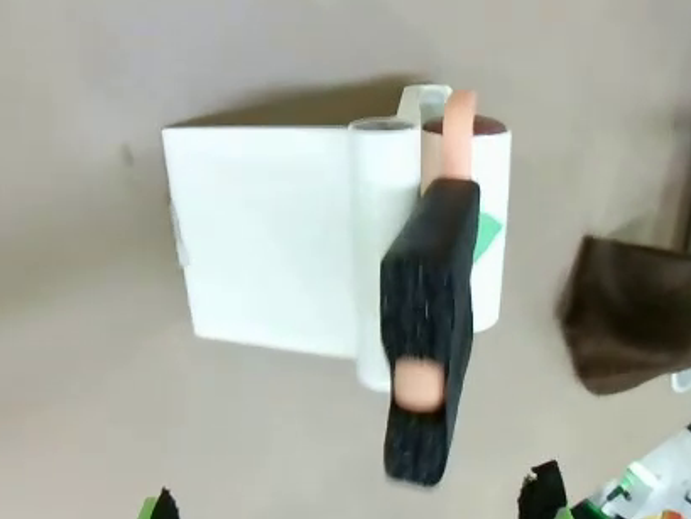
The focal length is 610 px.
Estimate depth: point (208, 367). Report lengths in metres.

0.304 metres.

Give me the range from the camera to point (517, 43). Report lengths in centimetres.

33.0 centimetres.

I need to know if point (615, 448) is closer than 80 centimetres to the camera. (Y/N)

Y.

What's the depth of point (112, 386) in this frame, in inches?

11.0 inches.

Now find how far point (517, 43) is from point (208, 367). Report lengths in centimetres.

24.9 centimetres.

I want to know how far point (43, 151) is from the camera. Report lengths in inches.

9.0 inches.

